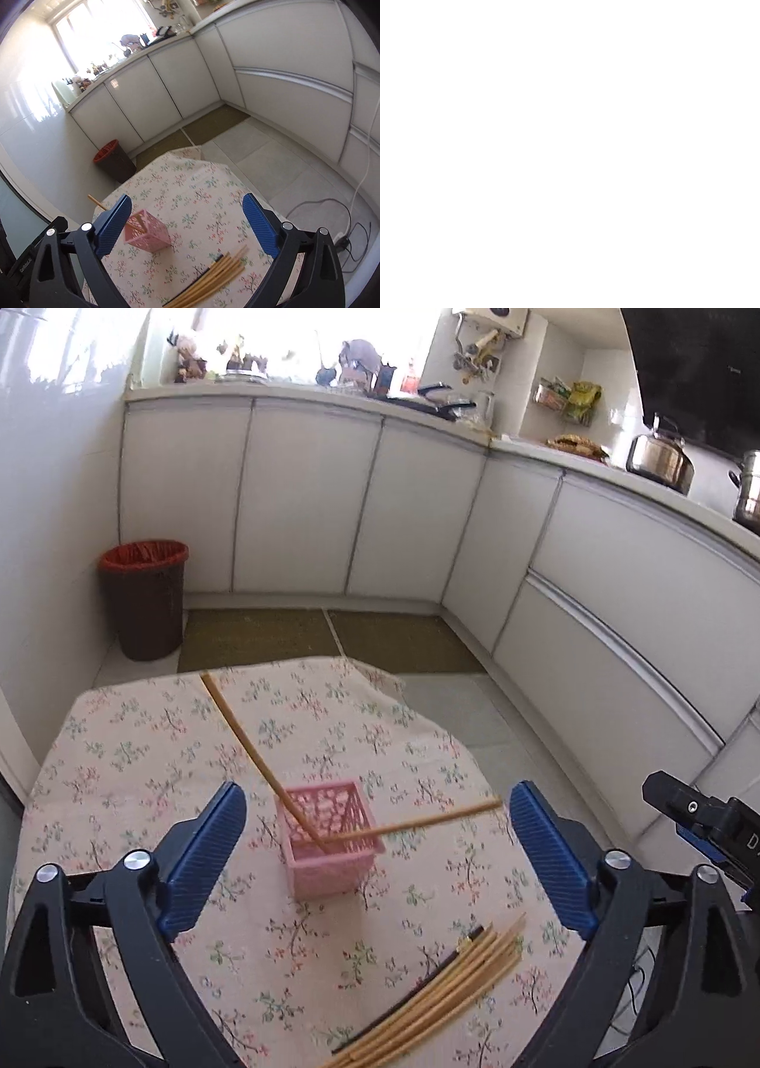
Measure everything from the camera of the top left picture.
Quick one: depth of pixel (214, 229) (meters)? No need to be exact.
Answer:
0.31m from the camera.
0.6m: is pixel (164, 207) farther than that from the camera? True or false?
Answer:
false
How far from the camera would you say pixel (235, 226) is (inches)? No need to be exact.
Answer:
Looks like 12in.
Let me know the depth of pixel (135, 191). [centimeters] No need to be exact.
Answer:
I'd estimate 54cm.
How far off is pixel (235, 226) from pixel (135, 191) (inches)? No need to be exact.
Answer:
Straight line: 16in.
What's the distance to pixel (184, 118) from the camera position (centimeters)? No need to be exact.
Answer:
Around 127cm.
